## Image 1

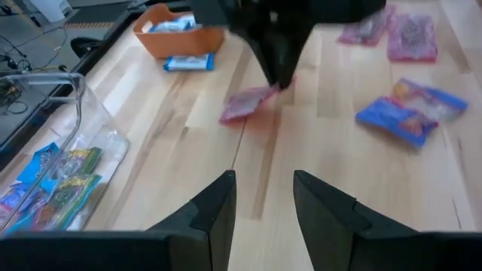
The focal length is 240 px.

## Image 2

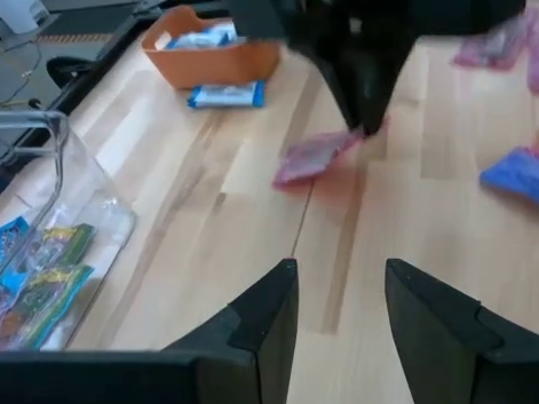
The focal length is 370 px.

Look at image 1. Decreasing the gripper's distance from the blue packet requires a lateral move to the right.
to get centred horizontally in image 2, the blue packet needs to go left.
